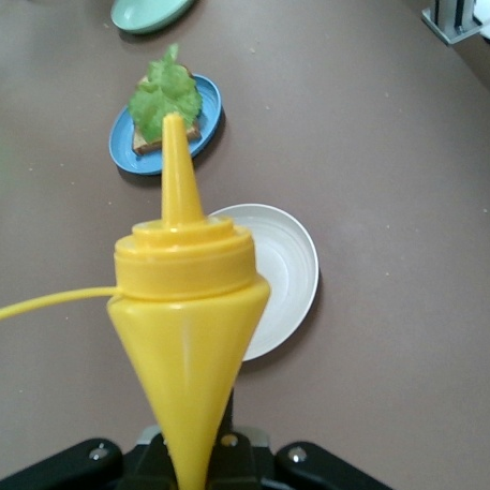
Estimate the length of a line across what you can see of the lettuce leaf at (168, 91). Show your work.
True span ≈ 11.1 cm
Opposite edges: (129, 111), (193, 79)
Apparent span = √((193 − 129)² + (111 − 79)²) = 72 px
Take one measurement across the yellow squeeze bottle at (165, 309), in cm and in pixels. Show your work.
True span ≈ 3.7 cm
Opposite edges: (116, 295), (251, 335)
Apparent span = √((251 − 116)² + (335 − 295)²) = 141 px
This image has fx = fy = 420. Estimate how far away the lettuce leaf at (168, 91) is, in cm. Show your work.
Distance = focal length × true span / apparent span = 420 × 11.1 / 72 = 64.8 cm
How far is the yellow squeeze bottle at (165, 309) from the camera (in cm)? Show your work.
Distance = focal length × true span / apparent span = 420 × 3.7 / 141 = 11.0 cm
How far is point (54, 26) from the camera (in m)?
0.994
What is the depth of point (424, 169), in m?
0.484
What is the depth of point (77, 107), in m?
0.801
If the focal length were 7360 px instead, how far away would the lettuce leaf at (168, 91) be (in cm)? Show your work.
Distance = focal length × true span / apparent span = 7360 × 11.1 / 72 = 1134.7 cm
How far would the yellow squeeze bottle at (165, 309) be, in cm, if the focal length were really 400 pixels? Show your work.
Distance = focal length × true span / apparent span = 400 × 3.7 / 141 = 10.5 cm
